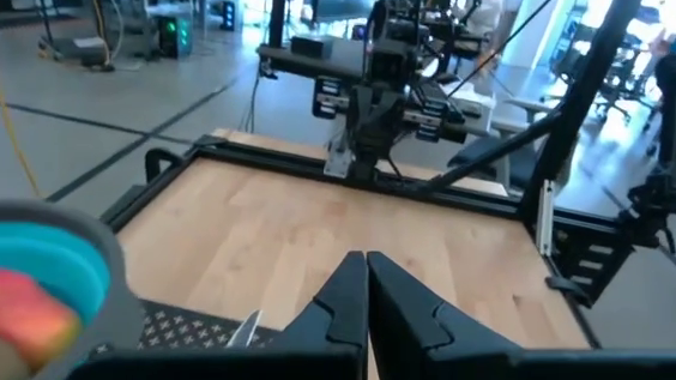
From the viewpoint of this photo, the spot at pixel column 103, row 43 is 406.9 cm away.
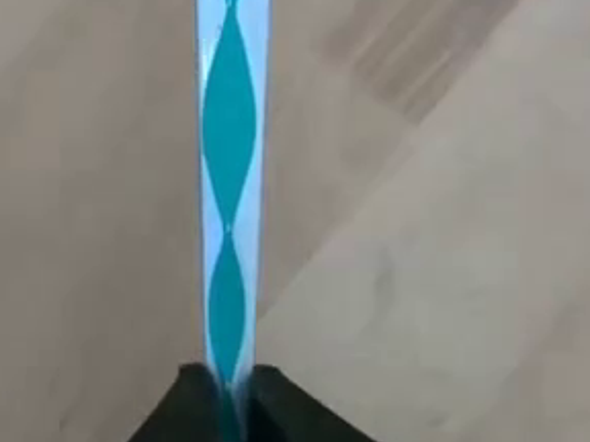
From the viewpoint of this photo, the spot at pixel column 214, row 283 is 10.2 cm away.
